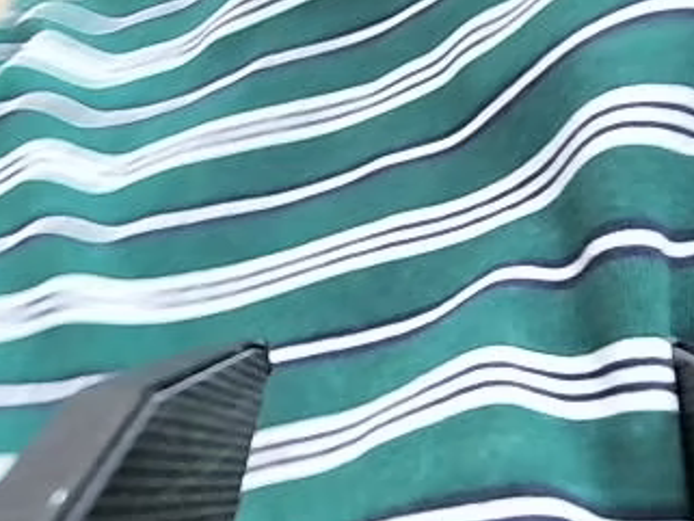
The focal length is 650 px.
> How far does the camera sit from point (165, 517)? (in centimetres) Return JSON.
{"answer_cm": 7.4}
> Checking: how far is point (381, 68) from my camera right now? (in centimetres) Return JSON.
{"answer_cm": 15.6}
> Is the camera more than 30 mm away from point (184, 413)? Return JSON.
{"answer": true}
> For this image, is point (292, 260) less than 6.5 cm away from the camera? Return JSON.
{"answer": false}
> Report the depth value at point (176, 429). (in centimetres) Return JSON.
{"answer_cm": 7.7}
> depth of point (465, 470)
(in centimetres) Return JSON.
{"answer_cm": 9.2}
